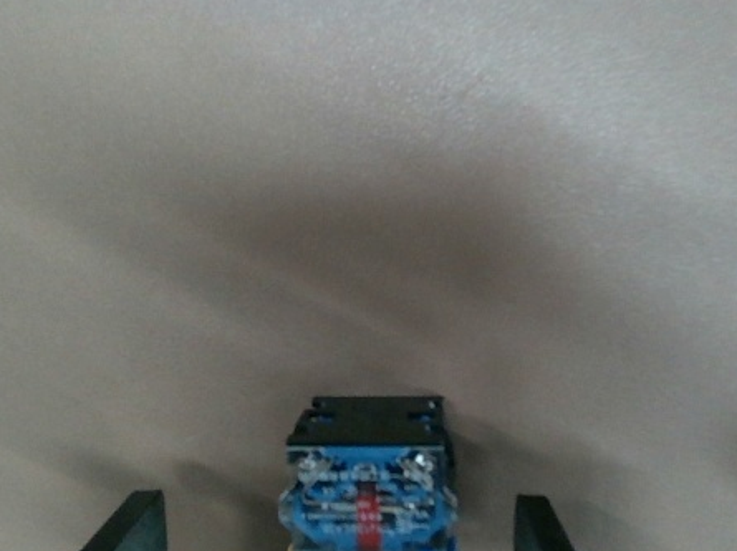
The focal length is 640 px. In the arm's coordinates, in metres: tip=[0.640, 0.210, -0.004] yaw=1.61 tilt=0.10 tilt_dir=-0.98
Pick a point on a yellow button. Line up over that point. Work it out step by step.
Yellow button: at (366, 517)
Spot straight below the gripper: (346, 513)
Error right in the image ≈ 0.009 m
Error up in the image ≈ 0.016 m
Image right, in the arm's axes = (cos(yaw), sin(yaw)) = (cos(1.61), sin(1.61)) = (-0.039, 0.999)
Image up, in the arm's axes = (-sin(yaw), cos(yaw)) = (-0.999, -0.039)
Move = error right × image right + error up × image up = 0.009 × (-0.039, 0.999) + 0.016 × (-0.999, -0.039) = (-0.016, 0.008) m
New position = tip + move = (0.640, 0.210) + (-0.016, 0.008) = (0.624, 0.218) m
Length of the move = √((-0.016)² + 0.008²) = 0.018 m
Lined up before the move (within 0.02 m)? 0.018 < 0.02, so yes
